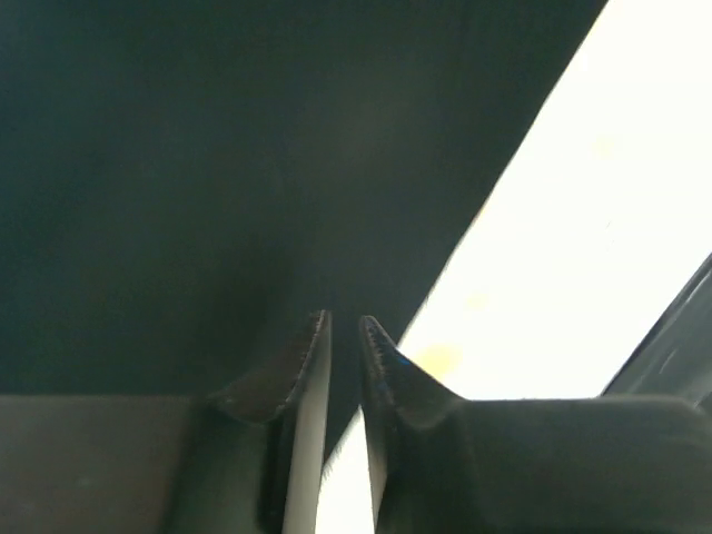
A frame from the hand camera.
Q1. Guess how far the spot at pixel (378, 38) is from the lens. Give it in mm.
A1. 189 millimetres

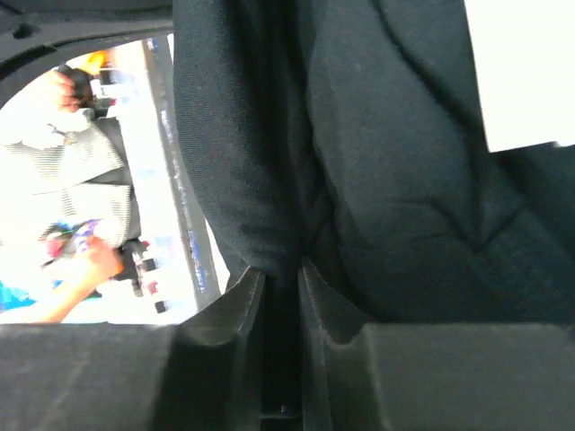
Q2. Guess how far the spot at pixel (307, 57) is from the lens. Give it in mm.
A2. 144 millimetres

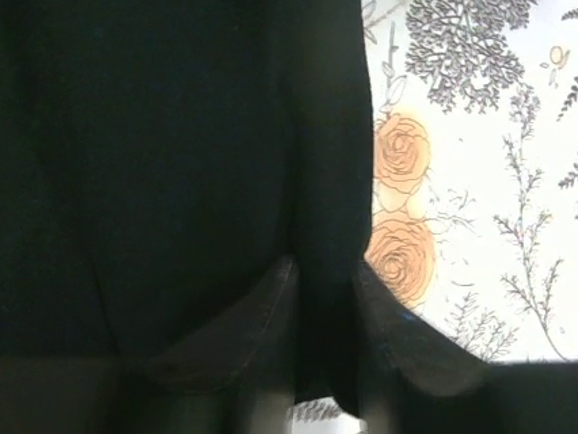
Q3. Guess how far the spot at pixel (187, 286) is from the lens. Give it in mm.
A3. 158 millimetres

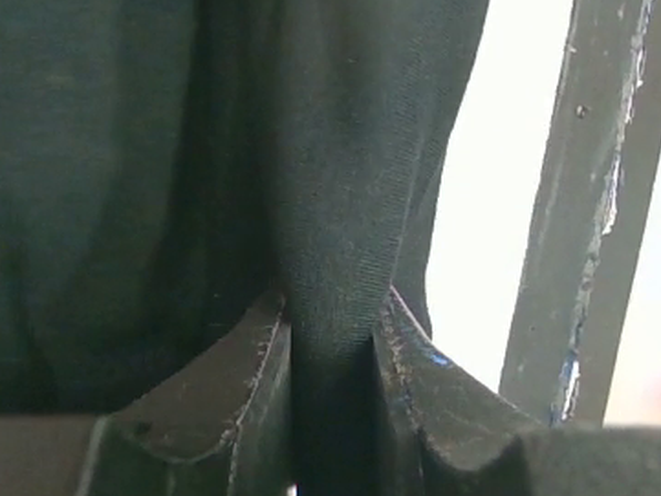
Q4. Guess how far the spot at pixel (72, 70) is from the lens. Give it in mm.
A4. 134 millimetres

